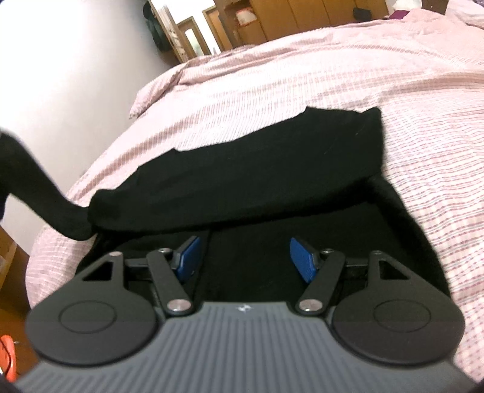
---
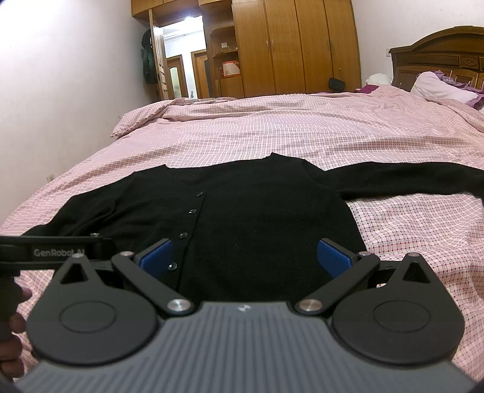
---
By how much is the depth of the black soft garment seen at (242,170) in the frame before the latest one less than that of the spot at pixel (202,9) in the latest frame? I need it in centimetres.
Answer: 221.6 cm
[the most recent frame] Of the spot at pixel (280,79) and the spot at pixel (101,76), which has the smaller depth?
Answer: the spot at pixel (101,76)
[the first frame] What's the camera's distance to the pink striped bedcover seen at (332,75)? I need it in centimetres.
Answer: roughly 39.9 cm
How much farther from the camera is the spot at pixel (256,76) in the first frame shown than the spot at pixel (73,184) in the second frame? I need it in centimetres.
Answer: 14.9 cm
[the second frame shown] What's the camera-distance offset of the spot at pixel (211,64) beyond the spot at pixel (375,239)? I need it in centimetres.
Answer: roughly 295.7 cm
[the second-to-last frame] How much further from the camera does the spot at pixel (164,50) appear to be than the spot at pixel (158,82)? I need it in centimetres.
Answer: roughly 176.3 cm
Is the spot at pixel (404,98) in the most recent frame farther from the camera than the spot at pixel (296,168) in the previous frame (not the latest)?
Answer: yes
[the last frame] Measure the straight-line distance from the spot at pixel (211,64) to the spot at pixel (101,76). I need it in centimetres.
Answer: roughly 177.8 cm
